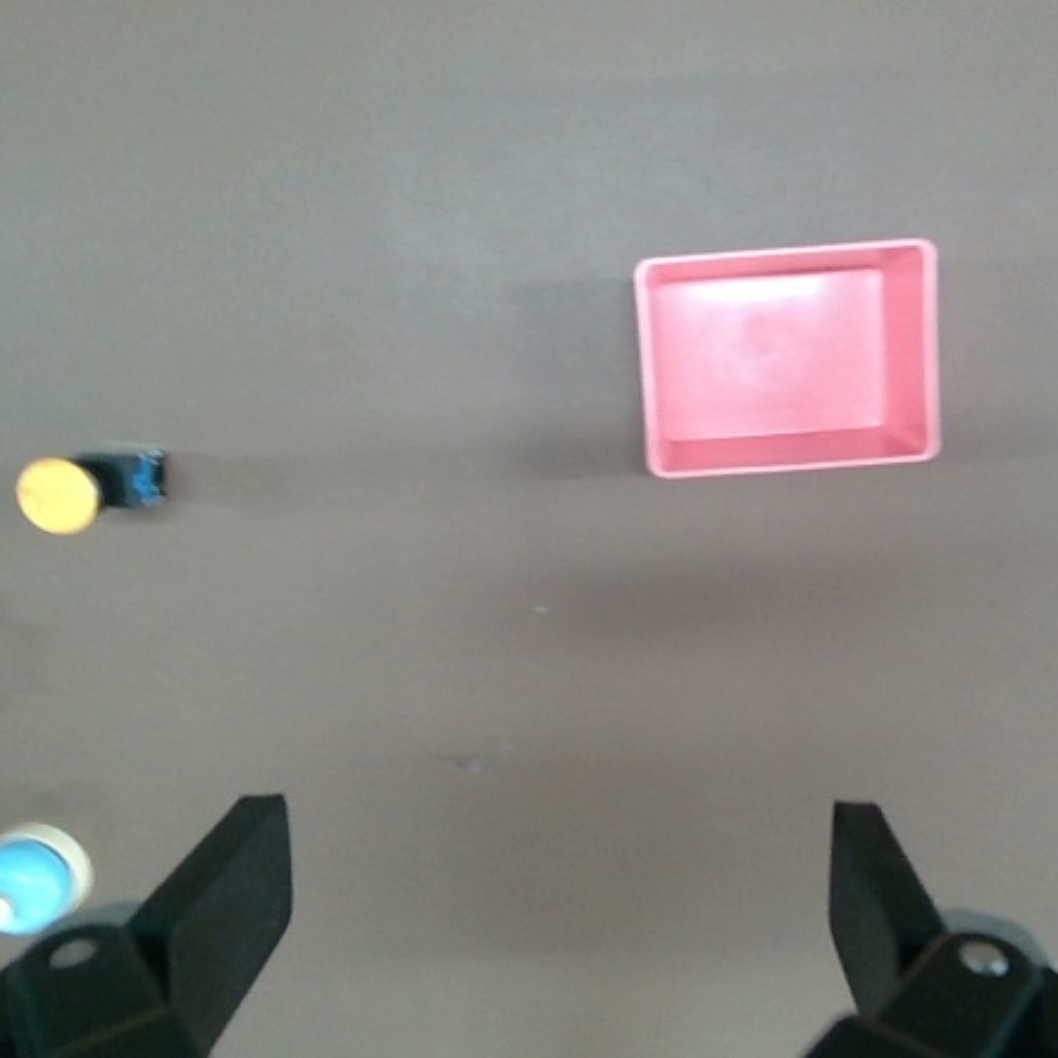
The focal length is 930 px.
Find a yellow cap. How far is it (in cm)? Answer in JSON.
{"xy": [55, 487], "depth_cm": 46.6}
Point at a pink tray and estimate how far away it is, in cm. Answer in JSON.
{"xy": [785, 361], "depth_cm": 51.9}
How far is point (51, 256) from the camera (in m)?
0.518
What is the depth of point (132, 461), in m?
0.513
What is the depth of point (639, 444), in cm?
53.1
